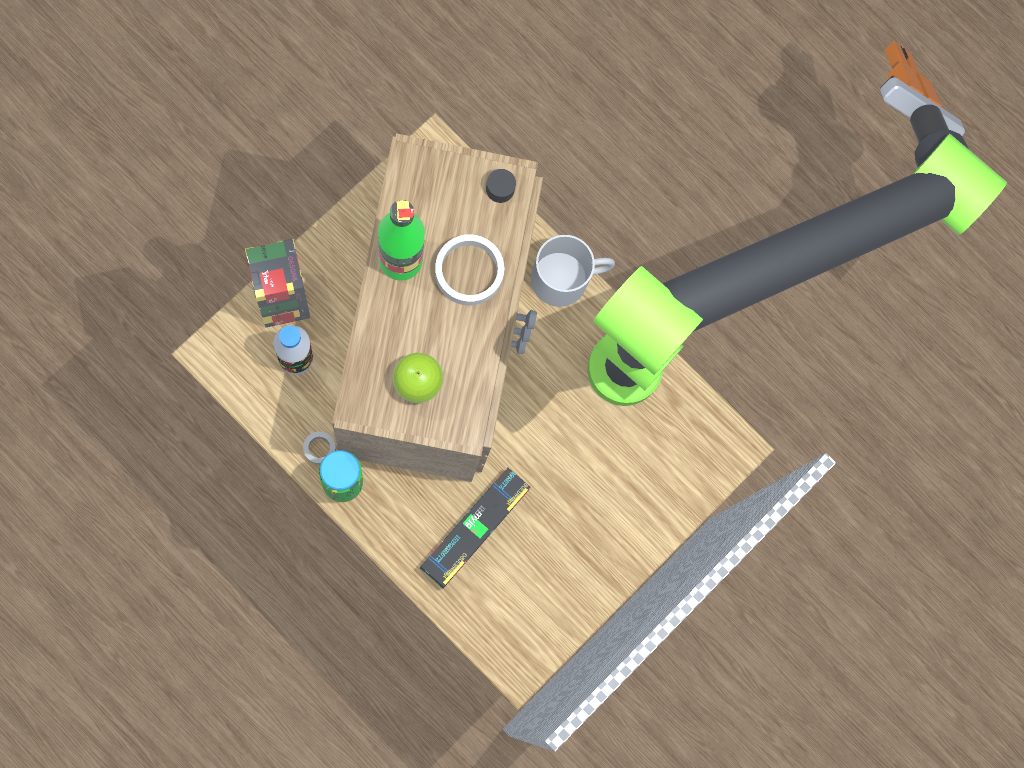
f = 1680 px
1. What depth does the camera see the cylinder at (500,185) at (m)?
2.30 metres
2. I'm wondering how far the bottle at (401,242) is from the cylinder at (500,185). Answer in m.
0.22 metres
3. Give me the range from the camera to the bottle at (401,242). Answer in m.
2.14 metres
4. Determine the distance from the mug at (565,270) to the spot at (401,608). Answer in m.
0.94 metres
5. Which is farther from the spot the photo was taken from, the mug at (565,270) or the spot at (401,608)?
the spot at (401,608)
